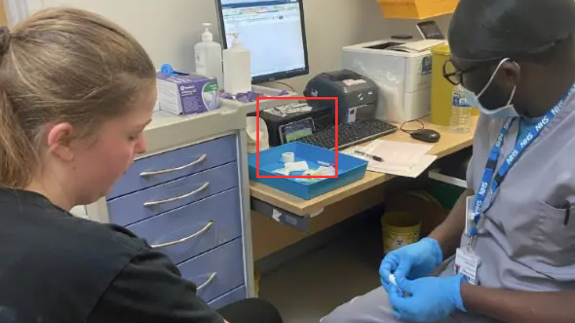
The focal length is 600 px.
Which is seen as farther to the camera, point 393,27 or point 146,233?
point 393,27

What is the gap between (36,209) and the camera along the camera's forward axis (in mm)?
792

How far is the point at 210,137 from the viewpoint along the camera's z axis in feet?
5.59

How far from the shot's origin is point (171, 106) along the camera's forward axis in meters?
1.72

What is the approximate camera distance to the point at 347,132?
2.15 meters

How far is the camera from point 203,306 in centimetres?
90

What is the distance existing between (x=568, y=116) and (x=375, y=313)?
2.17 ft

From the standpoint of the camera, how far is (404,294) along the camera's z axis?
4.87ft

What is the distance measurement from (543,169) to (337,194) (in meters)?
0.59

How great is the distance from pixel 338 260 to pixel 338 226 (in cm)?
25

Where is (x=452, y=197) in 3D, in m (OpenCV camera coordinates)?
(0.76, 0.16, 2.73)

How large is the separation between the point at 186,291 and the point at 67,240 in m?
0.19

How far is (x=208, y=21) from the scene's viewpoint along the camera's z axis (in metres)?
2.21

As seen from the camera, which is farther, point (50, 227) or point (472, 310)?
point (472, 310)

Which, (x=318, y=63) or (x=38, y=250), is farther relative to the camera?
(x=318, y=63)

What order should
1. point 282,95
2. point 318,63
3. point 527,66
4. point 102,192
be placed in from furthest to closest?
point 318,63, point 282,95, point 527,66, point 102,192

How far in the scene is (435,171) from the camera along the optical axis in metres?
2.25

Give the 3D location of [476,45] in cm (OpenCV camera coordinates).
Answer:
(41, -25, 131)

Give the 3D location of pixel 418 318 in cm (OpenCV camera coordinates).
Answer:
(31, 37, 142)

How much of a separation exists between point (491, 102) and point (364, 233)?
182cm

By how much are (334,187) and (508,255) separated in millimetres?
538

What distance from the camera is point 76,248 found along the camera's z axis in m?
0.76

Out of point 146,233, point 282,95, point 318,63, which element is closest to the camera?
point 146,233
